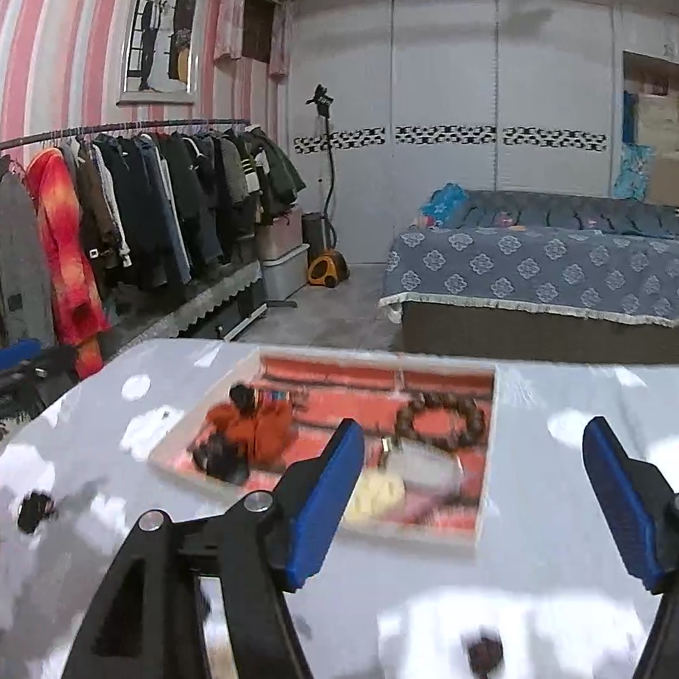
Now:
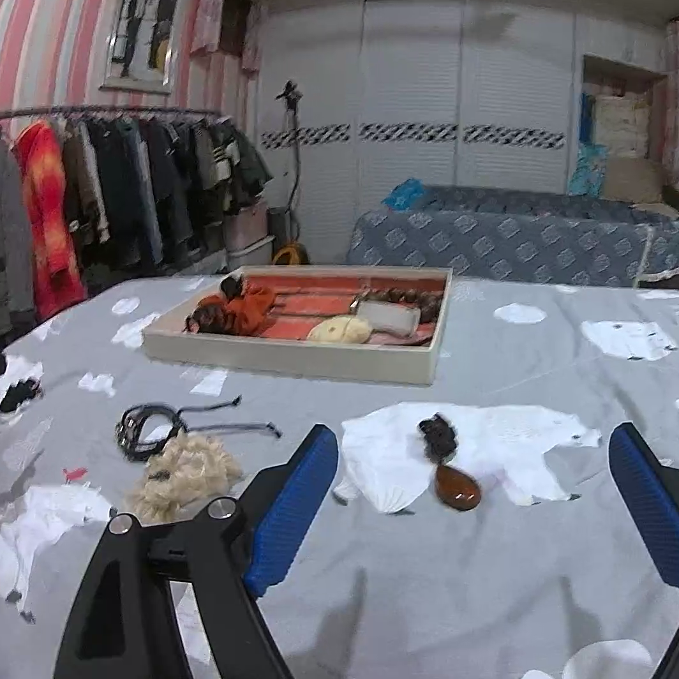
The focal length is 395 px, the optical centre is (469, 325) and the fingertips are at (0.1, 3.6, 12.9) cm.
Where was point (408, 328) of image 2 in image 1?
[450, 484]
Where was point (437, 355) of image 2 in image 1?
[484, 514]
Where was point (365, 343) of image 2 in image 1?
[399, 515]
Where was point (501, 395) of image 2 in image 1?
[556, 569]
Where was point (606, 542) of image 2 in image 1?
out of view
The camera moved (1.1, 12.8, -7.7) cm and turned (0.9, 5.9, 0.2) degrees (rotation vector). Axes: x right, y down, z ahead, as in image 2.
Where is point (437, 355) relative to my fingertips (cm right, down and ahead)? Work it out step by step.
In image 1: (484, 514)
Lens distortion: too large to triangulate
Depth ≈ 36.1 cm
Right of the camera = (x - centre x) · depth / focal length = (437 - 469) · 36.1 / 395 = -2.9 cm
Down from the camera = (y - centre y) · depth / focal length = (355 - 325) · 36.1 / 395 = 2.7 cm
Offset = (right, down, depth) - fingertips = (-2.9, 2.7, 36.1) - (0.1, 3.6, 12.9) = (-3.0, -0.9, 23.2) cm
Between the fingers? no
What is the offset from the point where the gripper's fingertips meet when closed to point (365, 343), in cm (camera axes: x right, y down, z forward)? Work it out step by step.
In image 1: (399, 515)
Lens distortion: too large to triangulate
Depth ≈ 34.2 cm
Right of the camera ≈ -9.2 cm
Down from the camera ≈ 1.5 cm
Offset = (right, down, depth) - fingertips = (-9.2, 1.5, 34.2) - (0.1, 3.6, 12.9) = (-9.3, -2.1, 21.3) cm
Between the fingers? no
